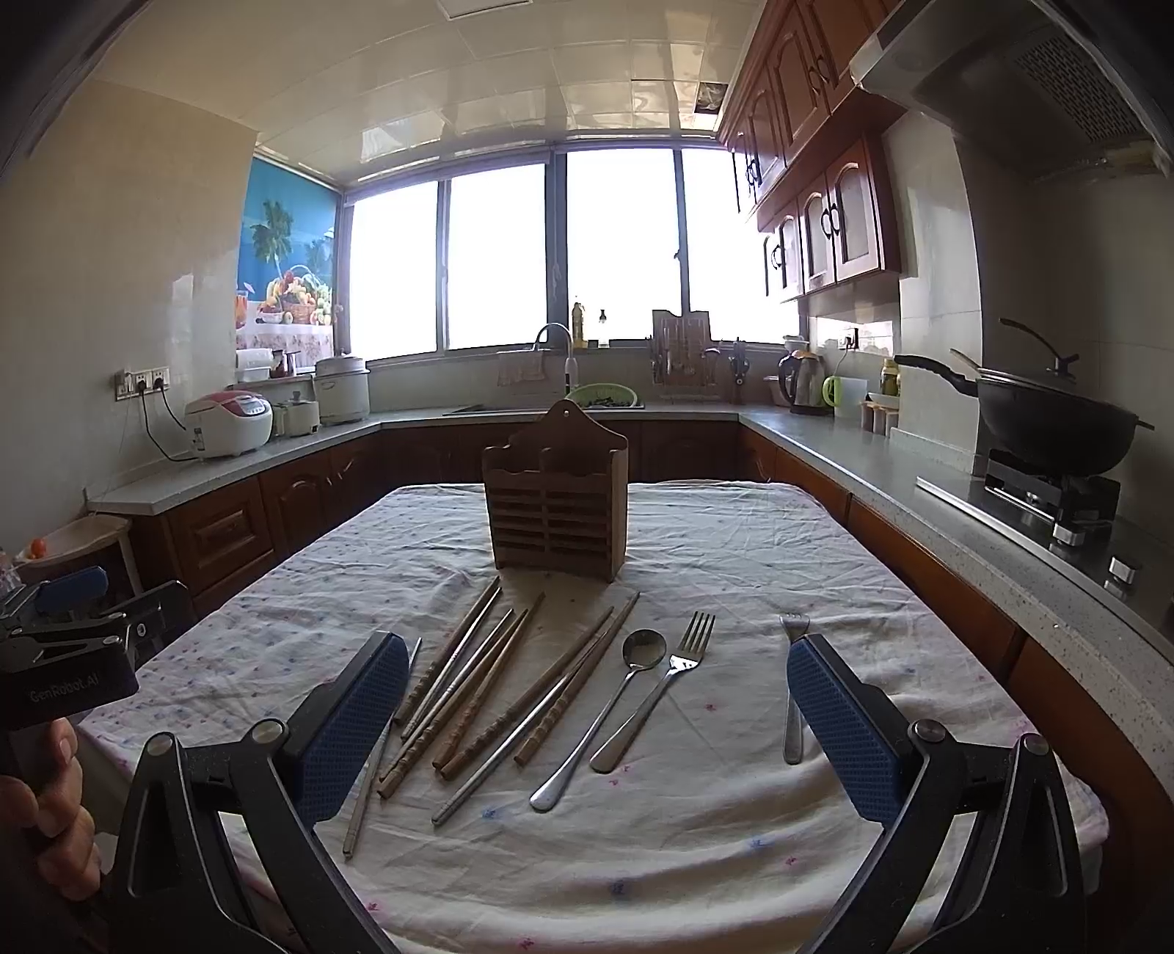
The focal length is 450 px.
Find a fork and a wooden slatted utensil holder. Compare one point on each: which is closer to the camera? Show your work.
Fork: pixel (660, 682), depth ≈ 31.2 cm
Wooden slatted utensil holder: pixel (555, 500), depth ≈ 46.9 cm
Comparison: 31.2 < 46.9
Closer to the camera: fork
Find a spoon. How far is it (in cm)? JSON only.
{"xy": [608, 704], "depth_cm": 29.2}
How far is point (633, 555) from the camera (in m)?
0.540
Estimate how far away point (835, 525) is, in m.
0.600
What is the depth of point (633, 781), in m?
0.225
